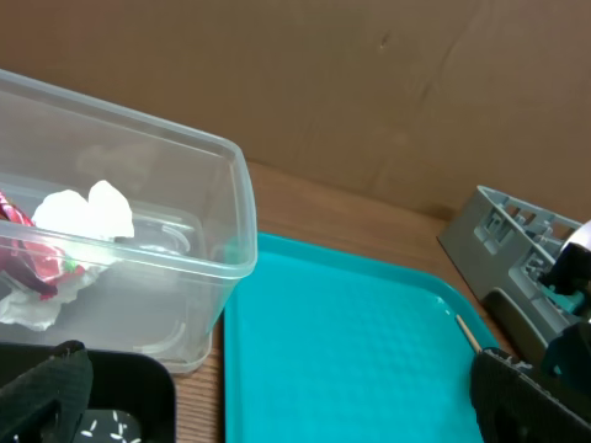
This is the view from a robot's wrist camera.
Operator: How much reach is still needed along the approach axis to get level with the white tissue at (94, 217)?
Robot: 21.4 centimetres.
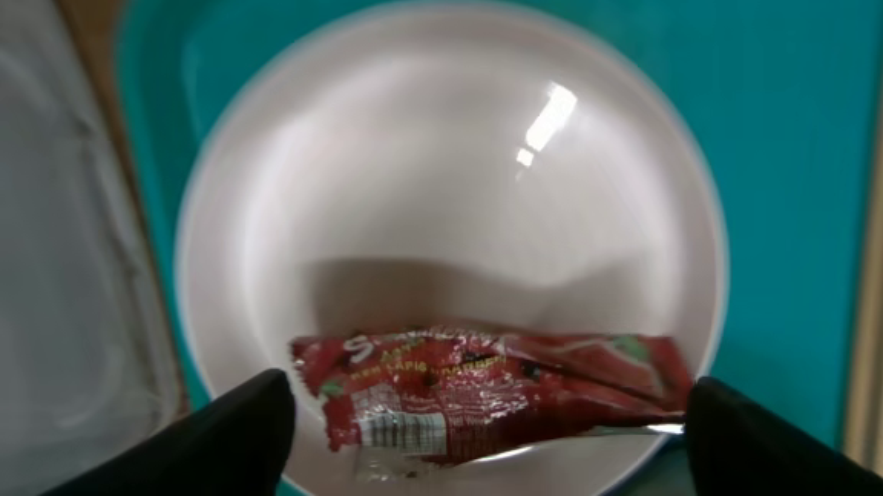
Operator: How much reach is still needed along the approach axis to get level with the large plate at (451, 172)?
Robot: 10.0 centimetres.
